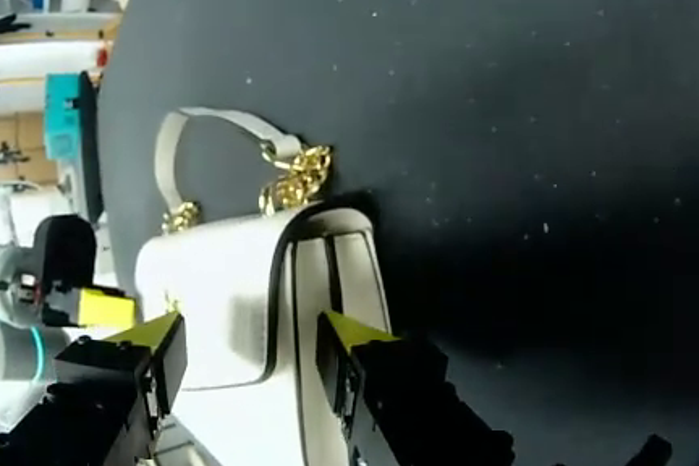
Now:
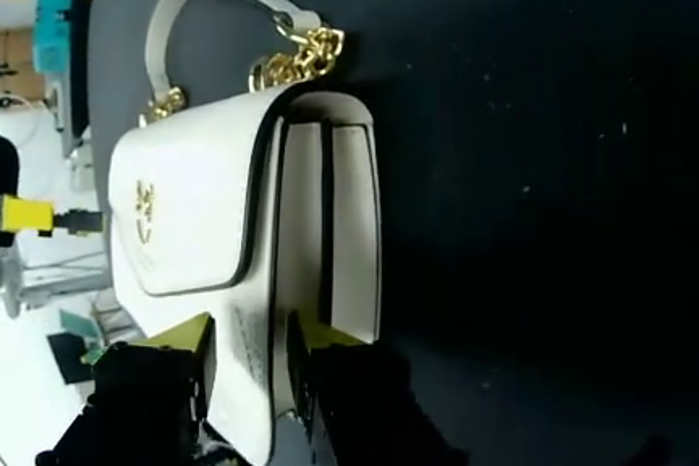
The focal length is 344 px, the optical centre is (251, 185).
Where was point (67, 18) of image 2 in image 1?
[75, 106]
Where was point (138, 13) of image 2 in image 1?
[145, 116]
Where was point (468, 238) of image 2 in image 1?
[429, 321]
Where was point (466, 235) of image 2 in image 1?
[427, 319]
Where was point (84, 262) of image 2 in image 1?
hidden
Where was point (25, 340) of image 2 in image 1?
hidden
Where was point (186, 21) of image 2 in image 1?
[190, 133]
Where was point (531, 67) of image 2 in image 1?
[468, 180]
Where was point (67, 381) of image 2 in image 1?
hidden
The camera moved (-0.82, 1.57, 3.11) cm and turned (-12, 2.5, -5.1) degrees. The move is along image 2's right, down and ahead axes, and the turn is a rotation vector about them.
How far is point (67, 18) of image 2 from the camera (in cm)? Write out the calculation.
Same point in image 1: (75, 106)
Lens distortion: too large to triangulate
Estimated depth: about 117.7 cm
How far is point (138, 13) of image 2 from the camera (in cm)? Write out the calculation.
Same point in image 1: (145, 116)
Lens distortion: too large to triangulate
Estimated depth: about 33.9 cm
